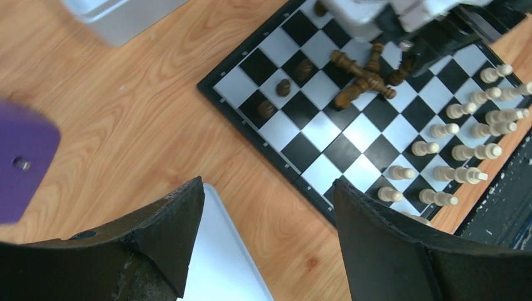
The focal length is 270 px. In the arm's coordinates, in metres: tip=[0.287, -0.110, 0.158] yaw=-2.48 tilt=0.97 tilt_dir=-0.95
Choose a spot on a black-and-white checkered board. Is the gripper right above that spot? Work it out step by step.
Black-and-white checkered board: at (325, 144)
Where the gripper would land: (259, 179)
Error right in the image ≈ 0.070 m
Error up in the image ≈ 0.038 m
Image right, in the arm's axes = (cos(yaw), sin(yaw)) = (cos(-2.48), sin(-2.48)) = (-0.789, -0.614)
Image up, in the arm's axes = (-sin(yaw), cos(yaw)) = (0.614, -0.789)
Move = error right × image right + error up × image up = 0.070 × (-0.789, -0.614) + 0.038 × (0.614, -0.789) = (-0.032, -0.073) m
New position = tip + move = (0.287, -0.110) + (-0.032, -0.073) = (0.255, -0.183) m
Length of the move = √((-0.032)² + (-0.073)²) = 0.080 m
Lined up (within 0.02 m)? 0.080 ≥ 0.02, so no
